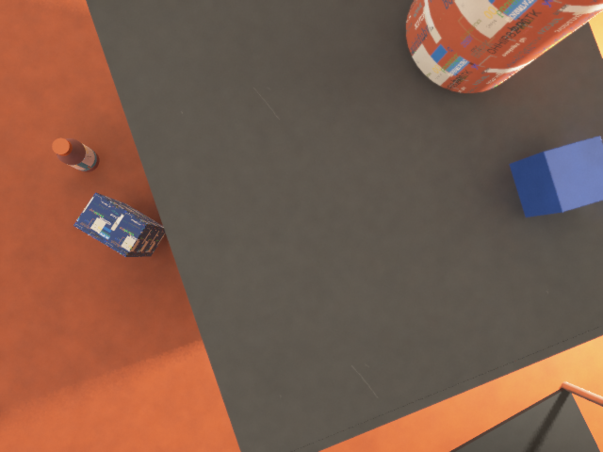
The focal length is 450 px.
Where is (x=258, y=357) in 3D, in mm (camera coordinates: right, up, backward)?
(-27, -81, -277)

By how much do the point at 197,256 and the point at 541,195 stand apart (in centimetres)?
21.6

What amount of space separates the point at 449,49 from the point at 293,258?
0.15 m

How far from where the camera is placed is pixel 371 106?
29.3 centimetres

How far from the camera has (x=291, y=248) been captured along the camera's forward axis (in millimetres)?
283

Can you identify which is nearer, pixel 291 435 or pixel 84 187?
pixel 291 435

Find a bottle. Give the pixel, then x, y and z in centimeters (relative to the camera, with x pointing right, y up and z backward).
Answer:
(75,154), at (-42.2, 13.3, -83.4)

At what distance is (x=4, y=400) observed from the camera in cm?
88.7

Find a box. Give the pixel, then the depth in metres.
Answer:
[120, 227], 0.759 metres

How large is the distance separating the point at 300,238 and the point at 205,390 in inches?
29.40

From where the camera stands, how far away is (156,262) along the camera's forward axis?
93.0cm

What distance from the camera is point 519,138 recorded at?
0.30 metres

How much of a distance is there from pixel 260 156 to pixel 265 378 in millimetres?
139

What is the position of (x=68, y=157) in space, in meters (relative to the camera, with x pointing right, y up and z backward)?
(-0.433, 0.127, -0.828)

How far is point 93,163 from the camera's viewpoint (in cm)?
90.8

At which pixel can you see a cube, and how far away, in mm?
[561, 178], 262 mm

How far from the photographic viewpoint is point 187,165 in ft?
0.92

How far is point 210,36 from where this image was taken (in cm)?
28.7

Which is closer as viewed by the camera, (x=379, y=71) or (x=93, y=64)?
(x=379, y=71)

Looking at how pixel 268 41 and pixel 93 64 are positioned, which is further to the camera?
pixel 93 64
